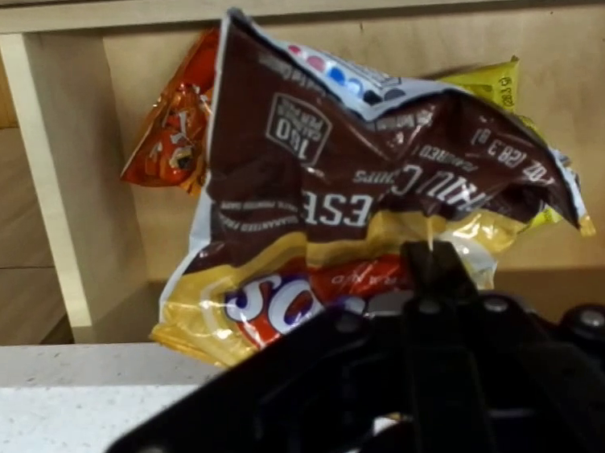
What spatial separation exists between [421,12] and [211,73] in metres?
0.13

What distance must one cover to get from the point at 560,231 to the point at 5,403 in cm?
34.1

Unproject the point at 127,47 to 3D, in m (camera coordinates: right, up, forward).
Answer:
(-0.110, 0.113, 0.373)

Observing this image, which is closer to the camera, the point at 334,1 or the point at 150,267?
the point at 334,1

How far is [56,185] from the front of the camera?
1.032 ft

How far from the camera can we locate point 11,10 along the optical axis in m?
0.28

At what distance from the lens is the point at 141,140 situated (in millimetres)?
373

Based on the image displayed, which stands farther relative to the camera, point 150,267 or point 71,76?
point 150,267

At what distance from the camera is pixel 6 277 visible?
47.6 centimetres

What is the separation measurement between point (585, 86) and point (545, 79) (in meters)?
0.02

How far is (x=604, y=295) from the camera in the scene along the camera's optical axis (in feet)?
1.31

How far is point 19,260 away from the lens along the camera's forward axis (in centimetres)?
50.5

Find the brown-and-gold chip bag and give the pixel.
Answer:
(317, 185)

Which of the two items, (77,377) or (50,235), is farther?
(50,235)

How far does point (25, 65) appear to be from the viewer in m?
0.29

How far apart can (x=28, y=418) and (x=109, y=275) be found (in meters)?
0.10

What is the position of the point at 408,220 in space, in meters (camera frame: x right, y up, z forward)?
(0.030, 0.002, 0.166)

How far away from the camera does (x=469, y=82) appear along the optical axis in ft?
1.07
